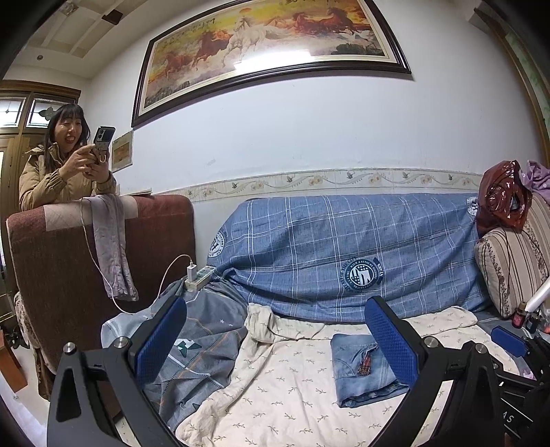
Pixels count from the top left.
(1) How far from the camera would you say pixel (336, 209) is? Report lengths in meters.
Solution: Pixel (336, 209) appears at a camera distance of 0.776 meters.
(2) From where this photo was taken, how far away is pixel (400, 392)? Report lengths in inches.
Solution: In camera coordinates, pixel (400, 392) has a depth of 12.1 inches.
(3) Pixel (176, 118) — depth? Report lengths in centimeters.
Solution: The z-distance from the camera to pixel (176, 118) is 116.2 centimeters.
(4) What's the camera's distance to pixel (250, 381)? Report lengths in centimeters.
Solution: The camera is separated from pixel (250, 381) by 43.8 centimeters.
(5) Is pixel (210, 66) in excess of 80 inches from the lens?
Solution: no
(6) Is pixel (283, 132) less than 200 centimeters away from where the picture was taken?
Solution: yes
